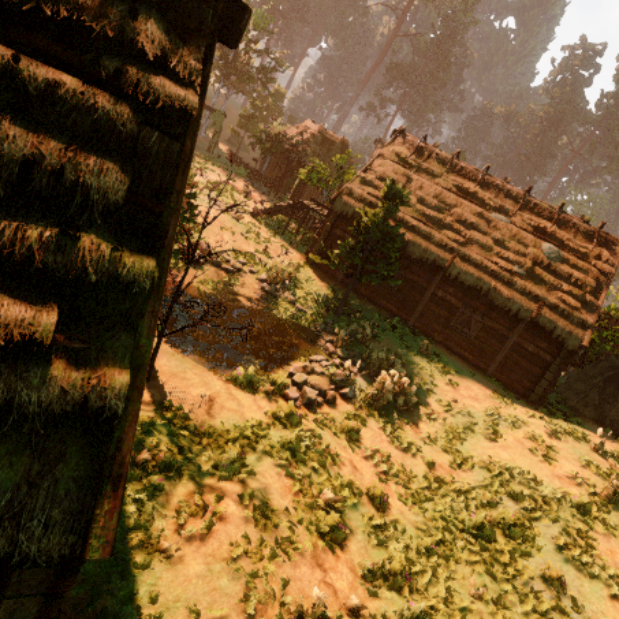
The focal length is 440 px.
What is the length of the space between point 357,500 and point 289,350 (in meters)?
7.06

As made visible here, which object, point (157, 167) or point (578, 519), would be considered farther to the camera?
point (578, 519)

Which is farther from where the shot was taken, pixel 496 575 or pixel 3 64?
pixel 496 575

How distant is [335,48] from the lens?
6982cm

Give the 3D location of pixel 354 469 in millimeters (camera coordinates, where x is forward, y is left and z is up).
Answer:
(11096, -1153, -3861)

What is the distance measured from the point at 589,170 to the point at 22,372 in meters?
91.6

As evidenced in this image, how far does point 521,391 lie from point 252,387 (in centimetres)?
1242

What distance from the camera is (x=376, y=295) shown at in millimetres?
20698

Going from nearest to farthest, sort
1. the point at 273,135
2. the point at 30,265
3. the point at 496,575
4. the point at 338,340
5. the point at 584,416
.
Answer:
the point at 30,265, the point at 496,575, the point at 338,340, the point at 584,416, the point at 273,135

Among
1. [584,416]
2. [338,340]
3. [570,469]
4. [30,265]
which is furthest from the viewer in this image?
[584,416]

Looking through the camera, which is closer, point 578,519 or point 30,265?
point 30,265

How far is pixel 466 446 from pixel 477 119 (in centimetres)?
7424

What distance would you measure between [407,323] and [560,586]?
12429 mm

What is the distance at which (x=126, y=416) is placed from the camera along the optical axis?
3909 millimetres

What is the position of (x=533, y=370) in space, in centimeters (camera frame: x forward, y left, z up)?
(1829, -956, -255)

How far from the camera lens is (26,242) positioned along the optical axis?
12.0ft

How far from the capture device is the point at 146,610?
21.7 ft

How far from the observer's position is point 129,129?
4346 millimetres

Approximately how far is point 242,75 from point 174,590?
44.9 meters

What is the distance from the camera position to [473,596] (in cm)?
852

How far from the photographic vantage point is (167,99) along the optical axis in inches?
181

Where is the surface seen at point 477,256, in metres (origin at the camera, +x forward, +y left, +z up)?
(18.73, -7.47, 2.40)

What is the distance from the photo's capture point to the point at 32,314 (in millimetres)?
3546
